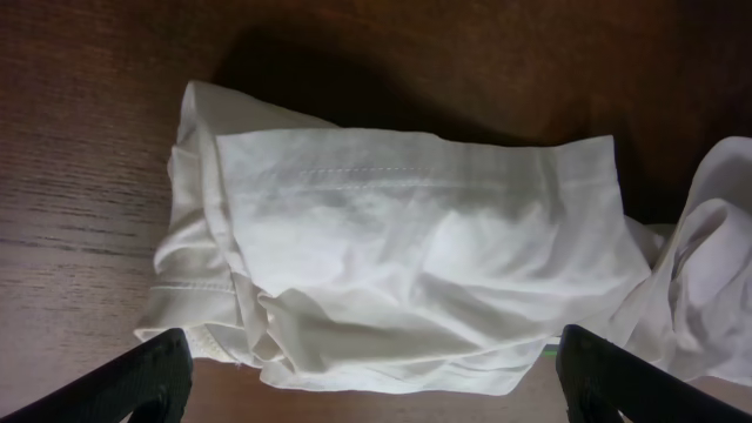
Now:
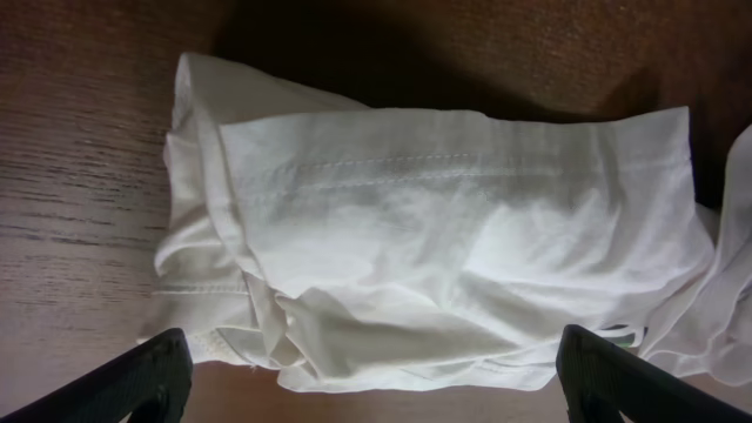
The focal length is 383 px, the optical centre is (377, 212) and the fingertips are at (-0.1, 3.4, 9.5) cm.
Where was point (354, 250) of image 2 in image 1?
[326, 248]
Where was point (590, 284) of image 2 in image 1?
[538, 289]
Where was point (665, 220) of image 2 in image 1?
[599, 233]
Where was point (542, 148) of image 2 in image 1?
[490, 166]
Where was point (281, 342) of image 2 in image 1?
[262, 338]
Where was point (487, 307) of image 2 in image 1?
[447, 308]
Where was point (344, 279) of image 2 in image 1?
[320, 279]
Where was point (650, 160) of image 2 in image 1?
[584, 179]
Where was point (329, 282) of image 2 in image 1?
[307, 283]
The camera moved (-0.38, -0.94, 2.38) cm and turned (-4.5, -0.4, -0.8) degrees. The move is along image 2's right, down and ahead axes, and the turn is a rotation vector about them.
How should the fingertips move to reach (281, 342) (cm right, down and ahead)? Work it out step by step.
Same point in image 1: (262, 338)
Lens distortion: small
With the camera's turn undone = (262, 338) rotated by (4.5, 0.4, 0.8) degrees = (266, 304)
Shift in y = 304 - 342 = -38 px
Pixels from centre = 304 - 212 = 92 px
Depth = (focal length × move down - pixels from centre × move ahead) / shift = (383 × (-0.94) - 92 × 2.38) / (-38) = (-360.02 - 218.96) / (-38) = -578.98 / (-38) = 15.2 cm
Right of the camera = (x - centre x) × depth / focal length = (281 - 377) × 15.2 / 383 = -3.8 cm
Down from the camera = (y - centre y) × depth / focal length = (342 - 212) × 15.2 / 383 = 5.2 cm
Offset = (right, down, depth) - fingertips = (-3.8, 5.2, 15.2) - (-0.1, 3.4, 9.5) = (-3.7, 1.8, 5.7) cm
If I closed now, would that point be between the fingertips? no
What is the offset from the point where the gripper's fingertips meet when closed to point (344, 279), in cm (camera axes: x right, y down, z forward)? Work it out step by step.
Same point in image 1: (320, 279)
Lens distortion: small
With the camera's turn undone = (320, 279) rotated by (4.5, 0.4, 0.8) degrees = (323, 248)
Shift in y = 248 - 279 = -31 px
Pixels from centre = 248 - 212 = 36 px
Depth = (focal length × move down - pixels from centre × move ahead) / shift = (383 × (-0.94) - 36 × 2.38) / (-31) = (-360.02 - 85.68) / (-31) = -445.7 / (-31) = 14.4 cm
Right of the camera = (x - centre x) × depth / focal length = (344 - 377) × 14.4 / 383 = -1.2 cm
Down from the camera = (y - centre y) × depth / focal length = (279 - 212) × 14.4 / 383 = 2.5 cm
Offset = (right, down, depth) - fingertips = (-1.2, 2.5, 14.4) - (-0.1, 3.4, 9.5) = (-1.1, -0.9, 4.9) cm
If I closed now, would that point be between the fingertips? no
